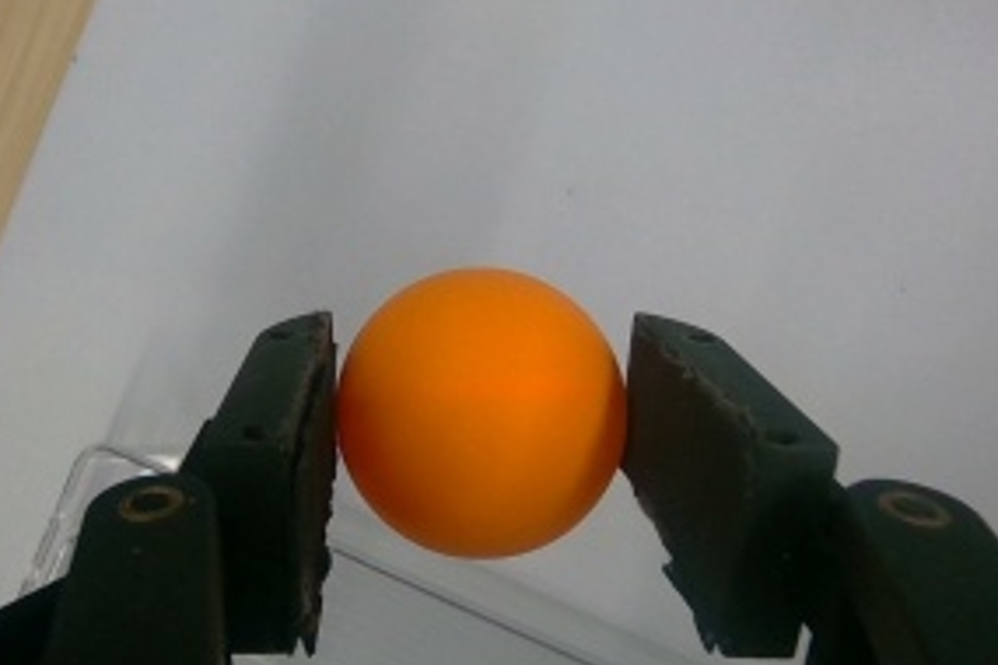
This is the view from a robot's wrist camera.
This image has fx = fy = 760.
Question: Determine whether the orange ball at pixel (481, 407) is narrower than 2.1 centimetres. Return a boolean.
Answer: False

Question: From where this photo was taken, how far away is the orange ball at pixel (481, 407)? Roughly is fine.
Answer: Somewhere near 8 centimetres.

